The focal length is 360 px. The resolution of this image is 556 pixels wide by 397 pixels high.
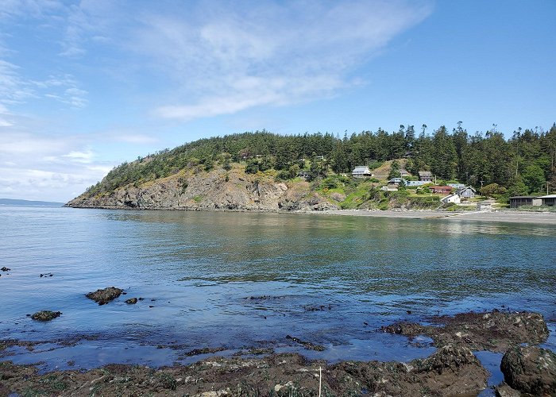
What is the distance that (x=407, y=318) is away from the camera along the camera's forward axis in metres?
18.8

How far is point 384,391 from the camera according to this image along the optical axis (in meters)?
10.7

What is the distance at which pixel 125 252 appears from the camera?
42.1 m

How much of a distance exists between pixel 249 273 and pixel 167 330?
13960 mm

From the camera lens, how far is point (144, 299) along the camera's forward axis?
22406 mm

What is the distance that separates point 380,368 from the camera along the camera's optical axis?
11961mm

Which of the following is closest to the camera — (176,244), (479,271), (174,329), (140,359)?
(140,359)

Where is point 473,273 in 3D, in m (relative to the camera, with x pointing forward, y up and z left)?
(30.59, -6.45, -16.83)

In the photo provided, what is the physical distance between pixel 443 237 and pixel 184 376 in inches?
2181

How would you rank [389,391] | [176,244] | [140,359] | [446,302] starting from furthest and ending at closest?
[176,244] → [446,302] → [140,359] → [389,391]

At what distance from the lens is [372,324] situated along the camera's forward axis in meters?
17.7

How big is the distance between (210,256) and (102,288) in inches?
591

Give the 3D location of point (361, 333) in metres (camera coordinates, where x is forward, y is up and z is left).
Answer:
(16.39, -6.20, -3.86)

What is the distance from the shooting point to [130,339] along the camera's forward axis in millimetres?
15633

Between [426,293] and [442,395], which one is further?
[426,293]

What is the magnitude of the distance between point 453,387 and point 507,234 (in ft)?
197

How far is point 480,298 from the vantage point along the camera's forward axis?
2292 centimetres

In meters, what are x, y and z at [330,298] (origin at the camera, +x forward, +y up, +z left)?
(22.47, -6.34, -3.29)

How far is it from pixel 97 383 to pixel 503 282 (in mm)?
28131

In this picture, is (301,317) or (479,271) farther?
(479,271)

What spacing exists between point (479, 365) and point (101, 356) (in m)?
13.9

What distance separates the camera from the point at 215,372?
11742 millimetres

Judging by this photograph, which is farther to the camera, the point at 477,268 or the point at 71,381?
the point at 477,268
